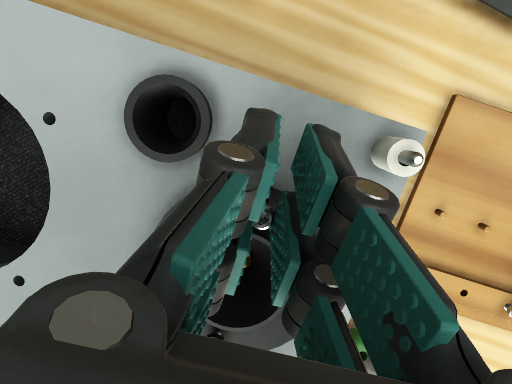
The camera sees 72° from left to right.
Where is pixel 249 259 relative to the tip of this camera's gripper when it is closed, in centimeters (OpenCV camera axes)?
(-1.1, 3.6, 6.8)

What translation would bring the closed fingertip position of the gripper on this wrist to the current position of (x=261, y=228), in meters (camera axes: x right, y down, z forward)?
(-0.005, 0.014, 0.018)

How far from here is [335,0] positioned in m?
0.278

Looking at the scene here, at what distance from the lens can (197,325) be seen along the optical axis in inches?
3.32

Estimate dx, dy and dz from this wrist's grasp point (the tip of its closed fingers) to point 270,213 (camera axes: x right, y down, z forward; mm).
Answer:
(-1, 8, 17)

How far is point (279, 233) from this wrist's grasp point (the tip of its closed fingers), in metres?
0.014

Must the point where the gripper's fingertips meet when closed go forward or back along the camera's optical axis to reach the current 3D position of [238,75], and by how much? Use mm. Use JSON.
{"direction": "forward", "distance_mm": 38}

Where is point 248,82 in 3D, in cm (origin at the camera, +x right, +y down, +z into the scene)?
(-0.4, -5.2, 16.7)

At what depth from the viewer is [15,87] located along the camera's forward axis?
0.170 m

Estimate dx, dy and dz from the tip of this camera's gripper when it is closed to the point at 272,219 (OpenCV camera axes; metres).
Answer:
(0.000, 0.010, 0.017)

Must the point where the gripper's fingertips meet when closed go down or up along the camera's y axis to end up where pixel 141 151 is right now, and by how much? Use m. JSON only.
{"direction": "up", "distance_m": 0.021}

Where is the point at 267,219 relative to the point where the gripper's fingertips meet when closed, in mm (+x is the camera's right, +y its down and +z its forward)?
(-2, 10, 20)

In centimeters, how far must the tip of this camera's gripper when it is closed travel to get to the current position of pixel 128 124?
8.2

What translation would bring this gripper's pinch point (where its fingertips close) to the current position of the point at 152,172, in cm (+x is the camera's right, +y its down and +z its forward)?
(-5.9, -1.1, 4.8)

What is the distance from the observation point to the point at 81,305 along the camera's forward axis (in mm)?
38

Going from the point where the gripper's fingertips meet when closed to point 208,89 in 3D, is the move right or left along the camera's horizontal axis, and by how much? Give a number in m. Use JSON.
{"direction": "left", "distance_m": 0.030}

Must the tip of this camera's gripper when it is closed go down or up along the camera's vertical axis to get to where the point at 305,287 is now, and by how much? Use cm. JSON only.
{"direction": "down", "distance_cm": 2.6}
